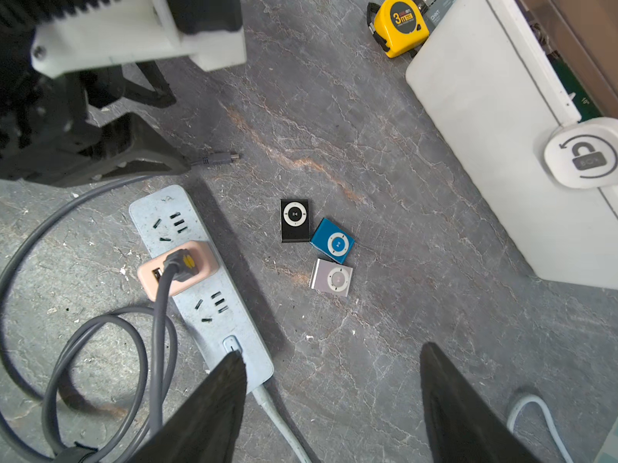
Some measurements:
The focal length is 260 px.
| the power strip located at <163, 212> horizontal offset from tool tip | Left by 13.6 cm |
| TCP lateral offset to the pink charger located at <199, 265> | Left by 8.9 cm |
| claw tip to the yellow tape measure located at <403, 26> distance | 34.3 cm |
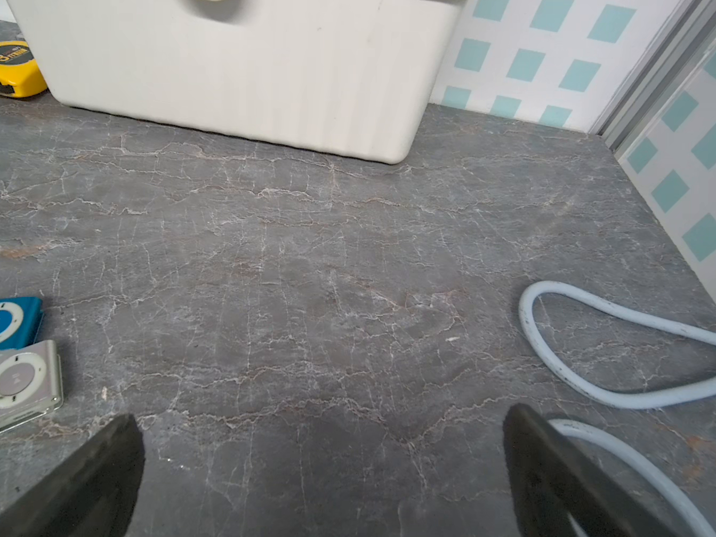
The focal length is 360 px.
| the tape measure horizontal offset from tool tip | Left by 26.0 cm |
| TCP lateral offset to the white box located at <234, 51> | Left by 5.9 cm |
